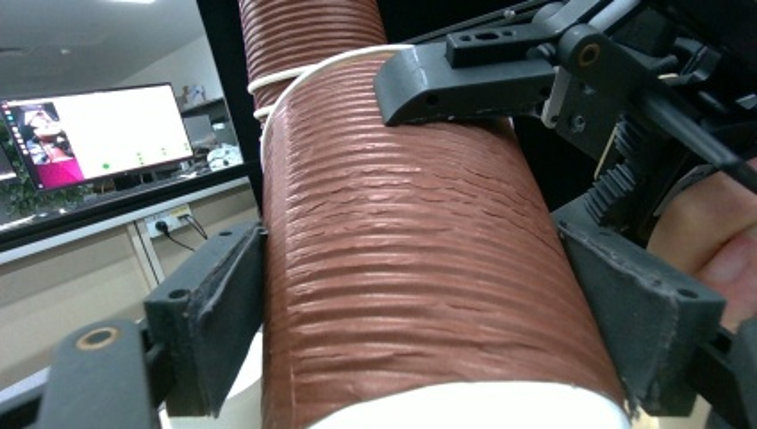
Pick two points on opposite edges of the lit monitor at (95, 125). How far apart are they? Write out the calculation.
Real size ≈ 34.4 cm
Edge pixels: (92, 93), (101, 176)
Apparent size = √((101 - 92)² + (176 - 93)²) = 83 px
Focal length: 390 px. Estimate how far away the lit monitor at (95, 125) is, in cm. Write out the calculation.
Depth = focal length × real size / apparent size = 390 × 34.4 / 83 = 161.6 cm
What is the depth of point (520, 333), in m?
0.076
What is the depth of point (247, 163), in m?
1.237
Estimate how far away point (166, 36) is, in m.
4.400
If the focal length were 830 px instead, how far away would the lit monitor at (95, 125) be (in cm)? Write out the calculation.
Depth = focal length × real size / apparent size = 830 × 34.4 / 83 = 344.0 cm
